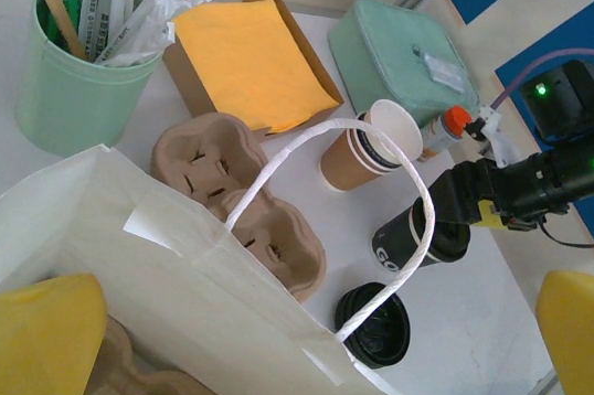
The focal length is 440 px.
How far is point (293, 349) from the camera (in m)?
0.252
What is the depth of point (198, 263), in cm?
23.5
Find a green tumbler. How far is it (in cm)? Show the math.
Location: (70, 91)
Edge pixels: (27, 66), (130, 116)
Span in pixels = √((130 - 27)² + (116 - 66)²) = 114 px
True span ≈ 9.7 cm
Distance from the camera = focal length · true span / span in pixels = 440 · 9.7 / 114 = 37.4 cm
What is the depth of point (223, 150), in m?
0.481
